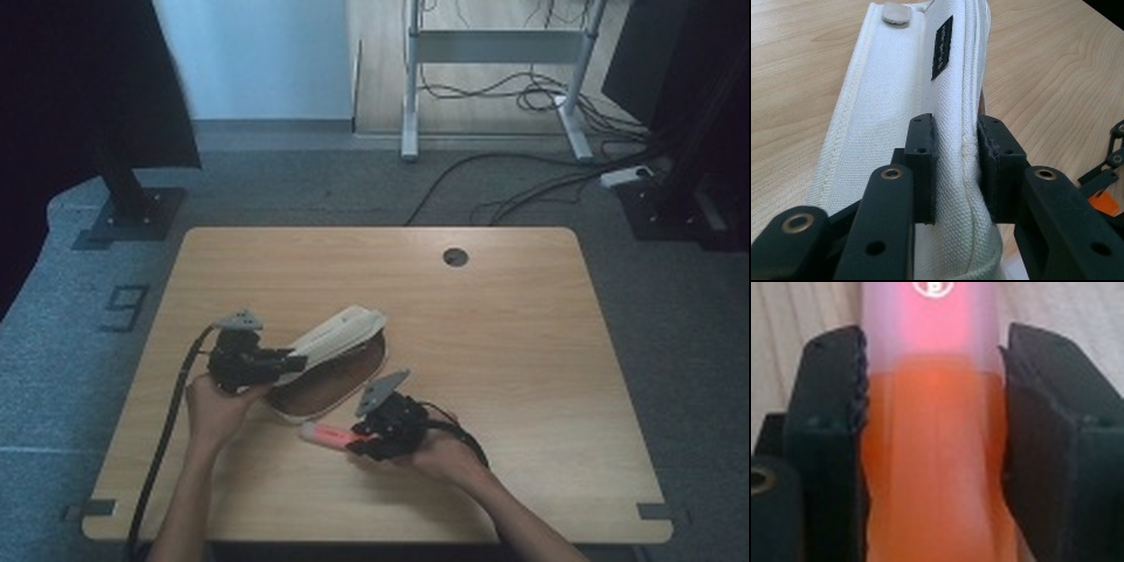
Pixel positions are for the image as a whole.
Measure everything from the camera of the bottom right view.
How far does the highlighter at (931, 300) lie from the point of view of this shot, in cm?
Roughly 9.4 cm
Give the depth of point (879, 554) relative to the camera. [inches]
Roughly 3.2 in
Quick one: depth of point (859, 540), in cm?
Roughly 7.6 cm
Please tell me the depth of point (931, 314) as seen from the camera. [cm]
Roughly 9.3 cm
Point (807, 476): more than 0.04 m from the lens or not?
Yep
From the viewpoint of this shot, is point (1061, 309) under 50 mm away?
Nope
